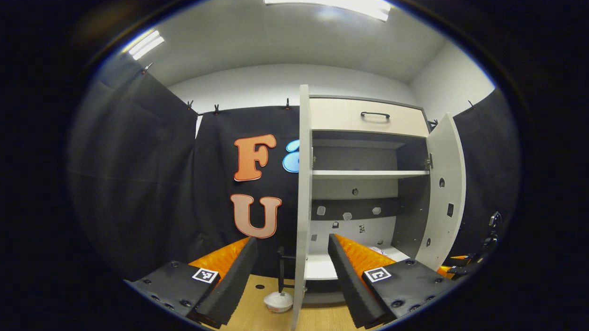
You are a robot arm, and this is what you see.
viewer distance to the surface at x=235, y=115: 35.0 in
viewer distance to the surface at x=211, y=196: 30.1 in
viewer distance to the surface at x=182, y=207: 23.3 in
viewer distance to the surface at x=225, y=211: 31.0 in
viewer distance to the surface at x=315, y=83: 52.2 in
viewer distance to the surface at x=390, y=120: 17.3 in
camera range to the surface at x=258, y=180: 32.2 in
